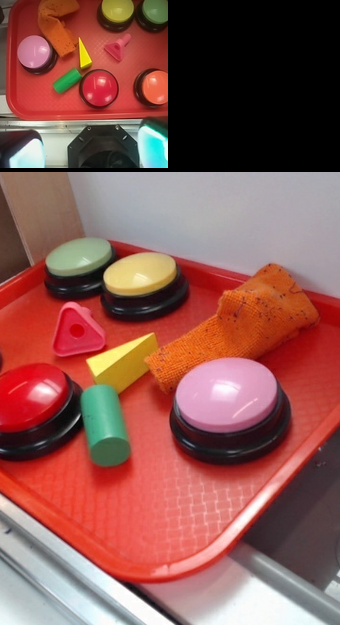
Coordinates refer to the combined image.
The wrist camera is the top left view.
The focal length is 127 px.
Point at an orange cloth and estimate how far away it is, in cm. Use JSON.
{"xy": [56, 29], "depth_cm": 25.6}
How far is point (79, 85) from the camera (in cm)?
28.6
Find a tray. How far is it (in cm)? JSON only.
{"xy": [14, 102], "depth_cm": 27.9}
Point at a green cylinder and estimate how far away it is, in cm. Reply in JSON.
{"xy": [66, 80], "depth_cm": 26.2}
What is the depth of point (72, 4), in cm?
27.2
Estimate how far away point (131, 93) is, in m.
0.29
